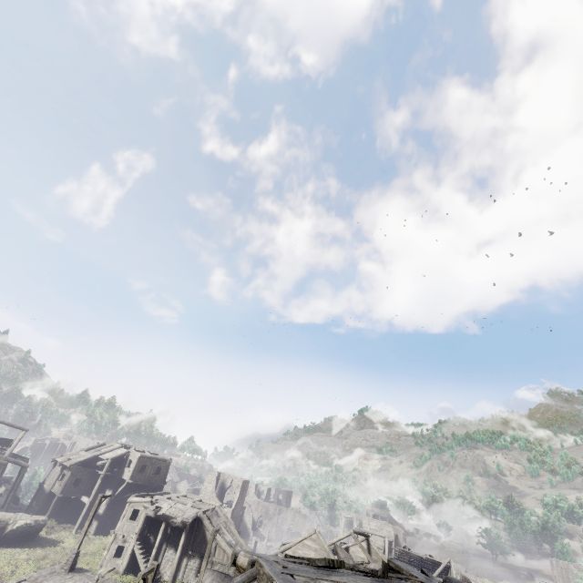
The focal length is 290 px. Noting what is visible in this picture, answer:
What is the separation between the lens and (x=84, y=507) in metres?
37.3

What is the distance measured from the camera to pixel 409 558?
47.0 metres

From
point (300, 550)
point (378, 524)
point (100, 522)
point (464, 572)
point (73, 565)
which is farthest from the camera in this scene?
point (464, 572)

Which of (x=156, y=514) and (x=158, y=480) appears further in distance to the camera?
(x=158, y=480)

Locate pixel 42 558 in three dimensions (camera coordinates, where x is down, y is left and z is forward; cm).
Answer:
(2378, 2216, 2592)

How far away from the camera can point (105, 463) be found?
36500mm

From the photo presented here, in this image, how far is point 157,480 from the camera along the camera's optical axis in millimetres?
38750

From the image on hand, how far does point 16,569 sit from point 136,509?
9.30 m

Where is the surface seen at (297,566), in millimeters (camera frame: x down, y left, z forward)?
(5903, -127, 6266)

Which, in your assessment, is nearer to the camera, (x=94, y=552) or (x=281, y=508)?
(x=94, y=552)

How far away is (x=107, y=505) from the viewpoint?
3547 centimetres

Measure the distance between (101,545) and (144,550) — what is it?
22.9ft

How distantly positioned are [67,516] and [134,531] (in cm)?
1555

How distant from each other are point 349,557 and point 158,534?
27797 millimetres

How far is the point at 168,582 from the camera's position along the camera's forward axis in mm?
25812

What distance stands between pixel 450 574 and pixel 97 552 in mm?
48372

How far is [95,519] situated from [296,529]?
57522 millimetres

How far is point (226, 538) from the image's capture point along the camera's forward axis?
99.2ft

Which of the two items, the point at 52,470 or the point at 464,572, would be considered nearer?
the point at 52,470

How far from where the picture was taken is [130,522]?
28469mm

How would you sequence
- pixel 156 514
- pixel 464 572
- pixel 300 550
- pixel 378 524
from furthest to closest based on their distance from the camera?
pixel 464 572
pixel 378 524
pixel 300 550
pixel 156 514

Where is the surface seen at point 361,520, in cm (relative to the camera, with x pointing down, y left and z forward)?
(5064, -1540, 6444)

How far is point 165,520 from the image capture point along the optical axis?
28203mm
